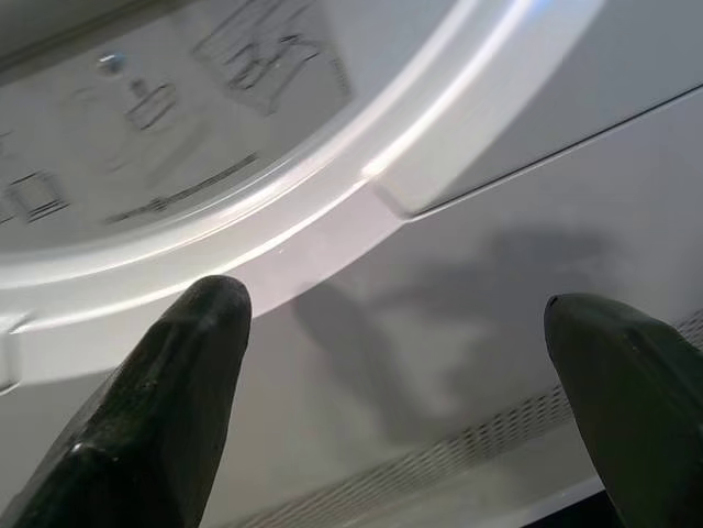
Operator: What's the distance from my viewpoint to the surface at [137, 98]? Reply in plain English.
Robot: 14.2 centimeters from the camera.
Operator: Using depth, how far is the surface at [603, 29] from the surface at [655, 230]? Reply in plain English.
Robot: Just about 8.1 centimeters.
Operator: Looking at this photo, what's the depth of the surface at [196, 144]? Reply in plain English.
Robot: The depth is 15.5 centimeters.
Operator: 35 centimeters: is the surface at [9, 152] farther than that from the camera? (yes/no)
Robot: no
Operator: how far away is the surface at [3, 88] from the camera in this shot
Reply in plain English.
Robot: Maybe 13.9 centimeters.
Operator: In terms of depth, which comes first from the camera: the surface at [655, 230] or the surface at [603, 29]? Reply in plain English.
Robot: The nearer one is the surface at [603, 29].
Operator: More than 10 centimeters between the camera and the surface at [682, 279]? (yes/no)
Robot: yes
